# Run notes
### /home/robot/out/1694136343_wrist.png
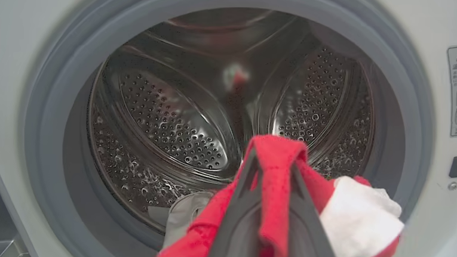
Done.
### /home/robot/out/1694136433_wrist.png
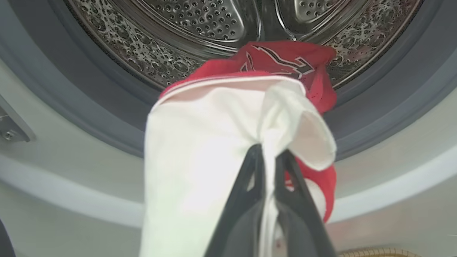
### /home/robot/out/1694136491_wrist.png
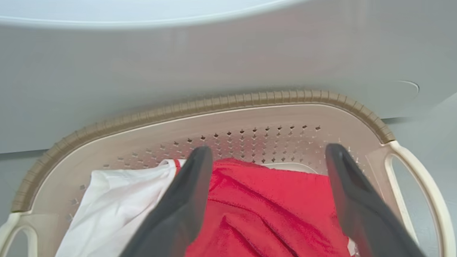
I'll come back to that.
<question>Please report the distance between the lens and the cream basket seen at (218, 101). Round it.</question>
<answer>8 inches.</answer>
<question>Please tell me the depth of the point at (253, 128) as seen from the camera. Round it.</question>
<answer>9 inches.</answer>
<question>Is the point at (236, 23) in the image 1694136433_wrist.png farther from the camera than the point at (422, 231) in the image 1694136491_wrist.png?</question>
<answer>Yes.</answer>
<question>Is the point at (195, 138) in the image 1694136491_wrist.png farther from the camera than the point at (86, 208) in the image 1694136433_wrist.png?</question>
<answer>No.</answer>
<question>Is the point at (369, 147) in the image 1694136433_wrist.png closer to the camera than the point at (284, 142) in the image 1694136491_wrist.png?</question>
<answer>Yes.</answer>
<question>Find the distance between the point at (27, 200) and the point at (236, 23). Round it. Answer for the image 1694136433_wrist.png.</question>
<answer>13 inches.</answer>
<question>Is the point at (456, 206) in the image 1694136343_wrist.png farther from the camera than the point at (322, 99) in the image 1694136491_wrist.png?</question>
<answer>Yes.</answer>
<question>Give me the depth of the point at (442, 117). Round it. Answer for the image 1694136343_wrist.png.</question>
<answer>8 inches.</answer>
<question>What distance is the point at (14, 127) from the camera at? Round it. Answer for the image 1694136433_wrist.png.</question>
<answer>8 inches.</answer>
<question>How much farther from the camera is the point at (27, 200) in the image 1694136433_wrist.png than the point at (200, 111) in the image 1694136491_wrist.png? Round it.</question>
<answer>2 inches.</answer>
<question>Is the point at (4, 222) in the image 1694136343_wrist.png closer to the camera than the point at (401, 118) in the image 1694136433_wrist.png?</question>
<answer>No.</answer>
